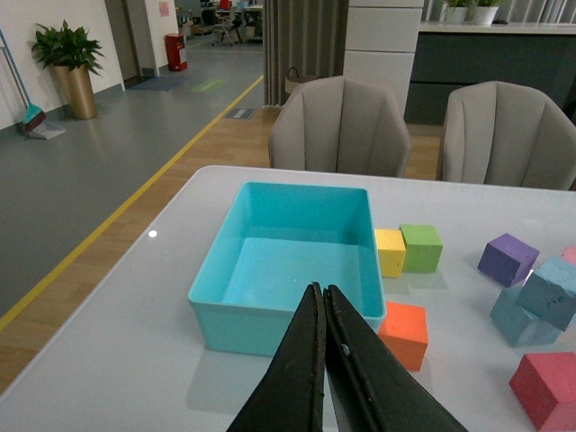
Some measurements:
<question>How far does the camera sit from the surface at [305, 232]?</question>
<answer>That's 29 in.</answer>
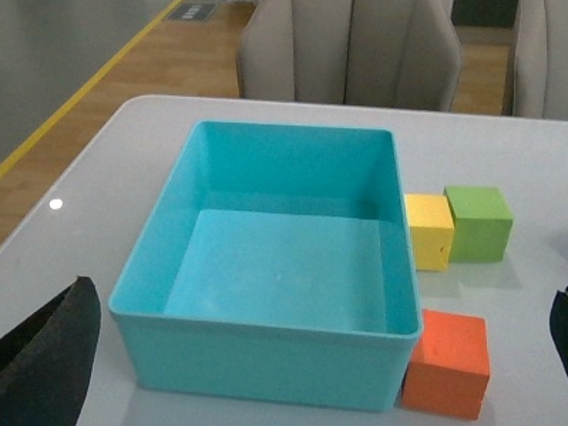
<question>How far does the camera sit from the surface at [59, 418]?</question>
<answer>That's 3 in.</answer>
